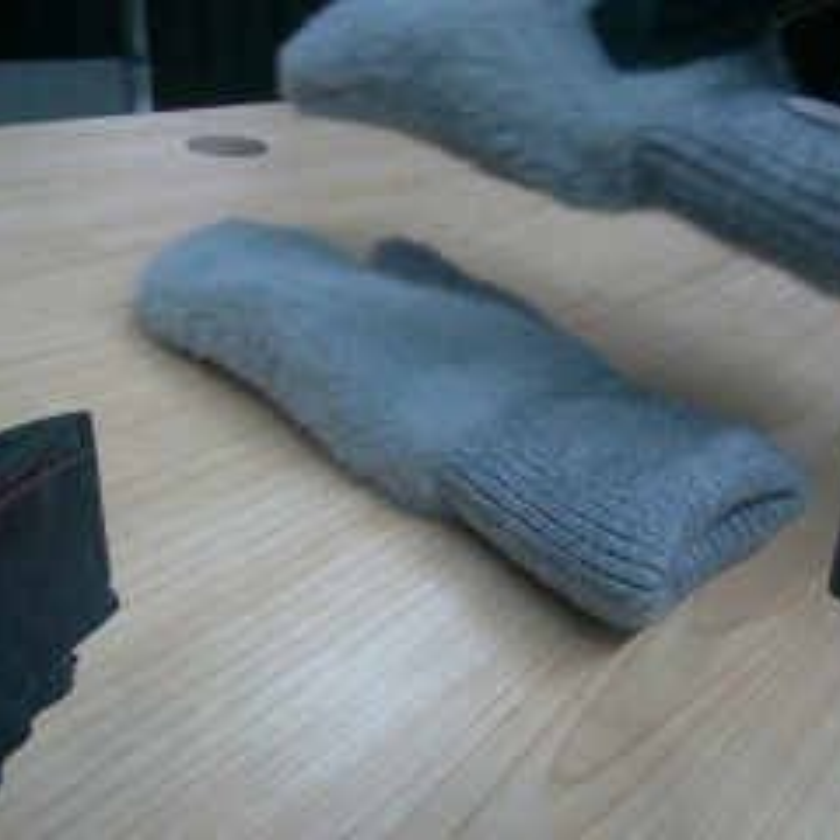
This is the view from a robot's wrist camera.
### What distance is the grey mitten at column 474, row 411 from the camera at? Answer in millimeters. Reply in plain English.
The grey mitten at column 474, row 411 sits 211 millimeters from the camera.

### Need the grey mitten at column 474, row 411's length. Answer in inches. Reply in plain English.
The longest side of the grey mitten at column 474, row 411 is approximately 8.2 inches.

